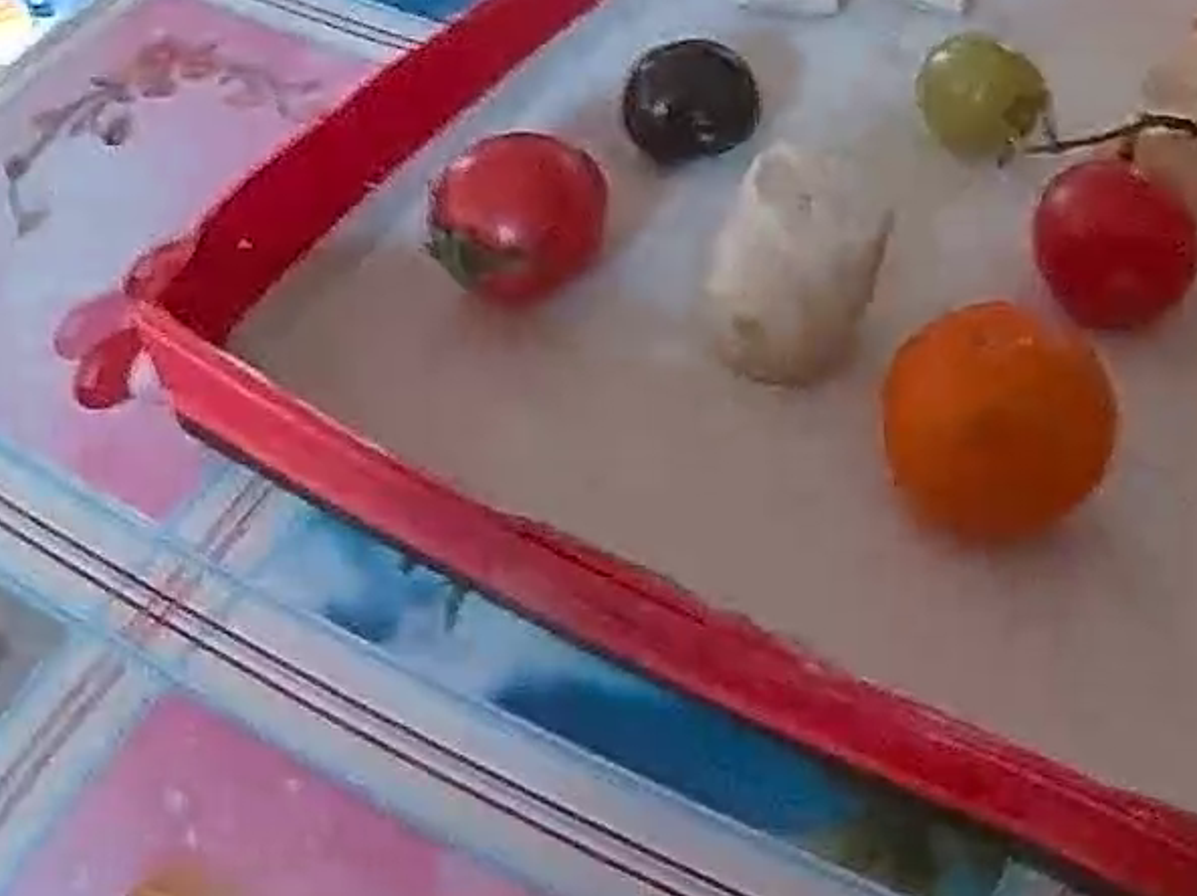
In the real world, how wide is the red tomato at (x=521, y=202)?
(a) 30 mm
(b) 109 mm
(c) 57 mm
a
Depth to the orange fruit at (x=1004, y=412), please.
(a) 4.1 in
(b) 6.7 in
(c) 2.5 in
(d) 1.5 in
b
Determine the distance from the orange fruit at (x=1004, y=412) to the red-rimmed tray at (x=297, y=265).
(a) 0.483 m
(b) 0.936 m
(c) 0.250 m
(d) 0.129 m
d
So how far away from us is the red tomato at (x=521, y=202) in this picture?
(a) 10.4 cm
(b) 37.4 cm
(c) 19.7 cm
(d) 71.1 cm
c
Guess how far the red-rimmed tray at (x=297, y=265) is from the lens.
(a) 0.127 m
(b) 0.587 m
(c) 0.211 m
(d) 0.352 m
c
